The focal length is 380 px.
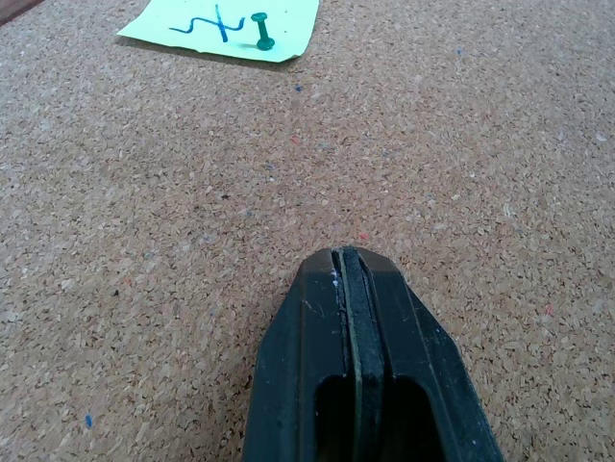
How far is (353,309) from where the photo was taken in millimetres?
69

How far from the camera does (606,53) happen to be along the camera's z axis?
0.171 meters

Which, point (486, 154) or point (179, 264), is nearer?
point (179, 264)

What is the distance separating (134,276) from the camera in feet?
0.333

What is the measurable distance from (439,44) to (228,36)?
0.093m

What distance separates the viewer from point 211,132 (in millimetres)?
131

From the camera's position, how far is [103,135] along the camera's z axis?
0.128 meters

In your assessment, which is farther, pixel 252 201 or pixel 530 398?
pixel 252 201

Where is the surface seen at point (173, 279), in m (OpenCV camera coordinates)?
(-0.036, 0.012, 0.102)

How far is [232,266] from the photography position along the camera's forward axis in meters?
0.105

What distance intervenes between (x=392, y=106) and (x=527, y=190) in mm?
56

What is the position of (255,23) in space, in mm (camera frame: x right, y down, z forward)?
(-23, -94, 167)

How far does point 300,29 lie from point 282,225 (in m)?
0.104

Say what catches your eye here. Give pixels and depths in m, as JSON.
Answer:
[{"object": "green pin", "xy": [261, 31], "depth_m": 0.154}]

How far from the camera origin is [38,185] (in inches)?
4.57

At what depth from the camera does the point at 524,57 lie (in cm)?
16.5

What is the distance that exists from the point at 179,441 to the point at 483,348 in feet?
0.250

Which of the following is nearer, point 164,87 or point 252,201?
point 252,201
